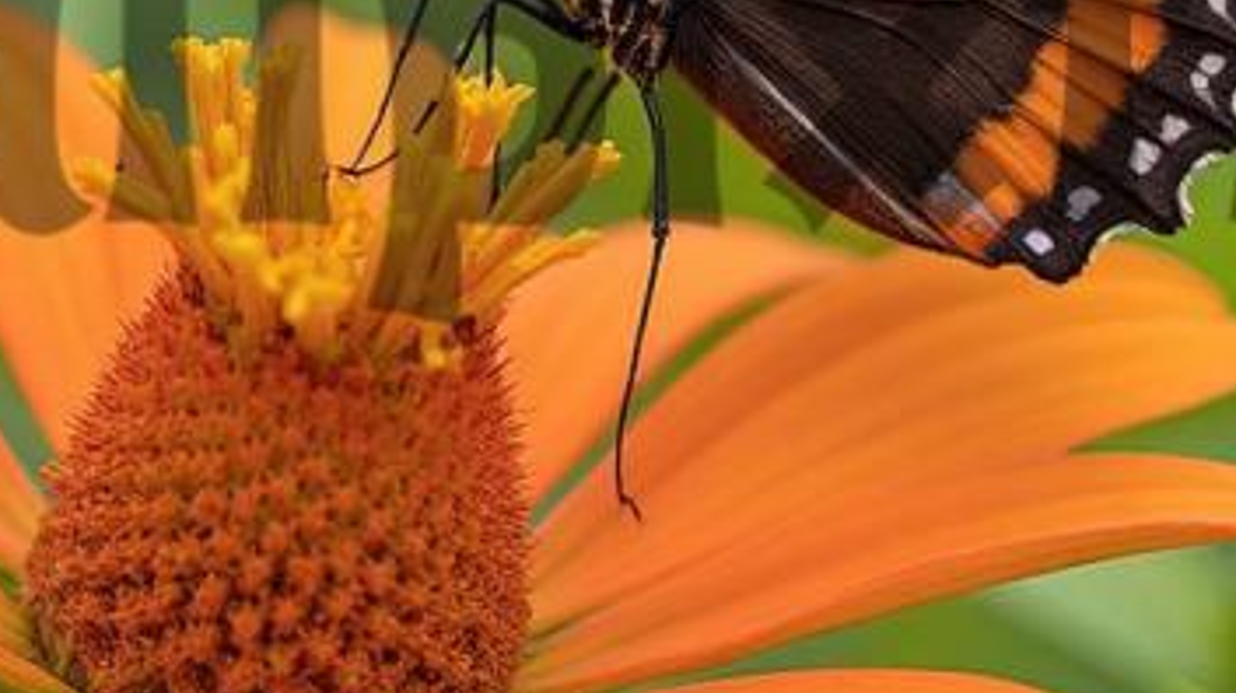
- the depth at the orange flower disc @ (285, 551), in centimeters? No need to be exact.
- around 20 cm
